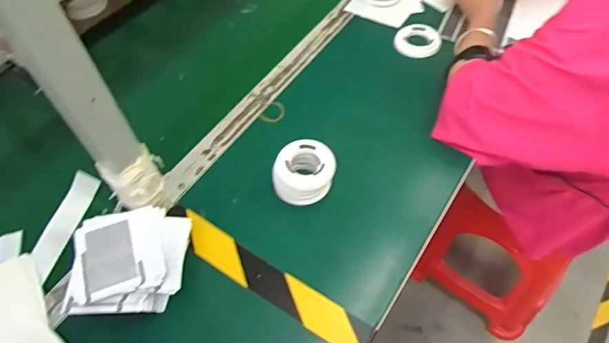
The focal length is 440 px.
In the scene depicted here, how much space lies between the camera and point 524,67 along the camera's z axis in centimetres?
51.5

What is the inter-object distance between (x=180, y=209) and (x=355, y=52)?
16.63 inches

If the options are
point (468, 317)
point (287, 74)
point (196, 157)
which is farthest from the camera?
point (468, 317)

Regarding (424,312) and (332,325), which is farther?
(424,312)

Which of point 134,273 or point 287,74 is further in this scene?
point 287,74

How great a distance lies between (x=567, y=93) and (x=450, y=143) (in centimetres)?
14.8

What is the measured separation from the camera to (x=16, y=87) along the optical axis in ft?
2.58

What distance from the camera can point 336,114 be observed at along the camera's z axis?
0.79 meters

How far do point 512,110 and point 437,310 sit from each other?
83.5cm

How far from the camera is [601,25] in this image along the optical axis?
47.1 cm

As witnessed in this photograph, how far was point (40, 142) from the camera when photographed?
2.063 feet

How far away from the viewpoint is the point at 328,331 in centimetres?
47.9

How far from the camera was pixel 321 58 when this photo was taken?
29.17 inches

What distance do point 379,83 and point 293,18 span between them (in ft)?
1.57

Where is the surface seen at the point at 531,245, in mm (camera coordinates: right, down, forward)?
(412, 135, 796)

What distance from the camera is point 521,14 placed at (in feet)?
2.50

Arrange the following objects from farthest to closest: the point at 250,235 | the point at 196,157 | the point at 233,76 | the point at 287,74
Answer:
1. the point at 233,76
2. the point at 250,235
3. the point at 287,74
4. the point at 196,157

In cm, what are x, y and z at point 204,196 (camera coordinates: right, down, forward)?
(-14.5, 3.7, 63.8)

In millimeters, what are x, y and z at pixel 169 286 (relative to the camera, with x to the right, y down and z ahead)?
(-146, 125, 473)

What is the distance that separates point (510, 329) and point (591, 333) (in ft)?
0.73

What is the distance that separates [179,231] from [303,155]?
179mm

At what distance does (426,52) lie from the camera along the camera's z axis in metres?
0.73

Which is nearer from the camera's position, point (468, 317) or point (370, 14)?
point (370, 14)
